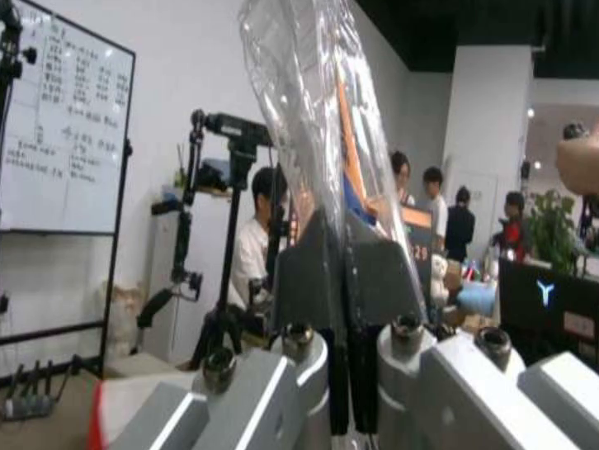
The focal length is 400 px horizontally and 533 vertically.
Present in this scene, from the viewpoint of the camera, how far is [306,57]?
0.512 feet

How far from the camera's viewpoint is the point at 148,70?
258.2 centimetres

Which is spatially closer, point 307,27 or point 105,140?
point 307,27

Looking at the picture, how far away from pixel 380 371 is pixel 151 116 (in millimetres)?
2792

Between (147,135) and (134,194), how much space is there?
30.7cm

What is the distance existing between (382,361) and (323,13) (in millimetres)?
104

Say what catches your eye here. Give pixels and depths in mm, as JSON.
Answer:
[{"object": "container", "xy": [317, 86], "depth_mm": 152}]

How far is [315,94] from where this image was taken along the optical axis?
0.152 metres

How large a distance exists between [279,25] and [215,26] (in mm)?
3047

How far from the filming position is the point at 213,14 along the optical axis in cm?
292.3

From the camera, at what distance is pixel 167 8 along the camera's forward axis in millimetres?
2634

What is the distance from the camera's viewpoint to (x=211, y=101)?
2.991 meters

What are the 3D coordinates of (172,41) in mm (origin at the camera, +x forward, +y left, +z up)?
(2694, 871, 944)

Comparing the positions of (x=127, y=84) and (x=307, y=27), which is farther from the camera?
(x=127, y=84)

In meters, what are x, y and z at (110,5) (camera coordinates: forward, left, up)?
(2.338, 1.132, 0.989)

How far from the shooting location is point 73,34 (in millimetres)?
2153

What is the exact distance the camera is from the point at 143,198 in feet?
8.769
